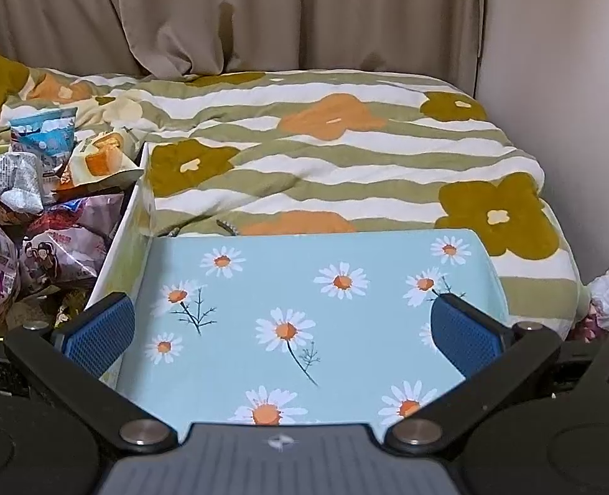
range to the spot at <186, 243> ... 57.0 centimeters
the spot at <206, 328> camera depth ... 47.3 centimeters
camera-to-spot at <522, 90> distance ... 123.9 centimeters
the spot at <529, 44> camera distance ... 115.1 centimeters
the spot at <98, 264> compared to the spot at <140, 242>, nearer ... the spot at <98, 264>
straight-line distance the spot at <529, 44> to the spot at <186, 243> ... 115.7 centimeters
depth reading for the spot at <550, 9> ... 99.9 centimeters
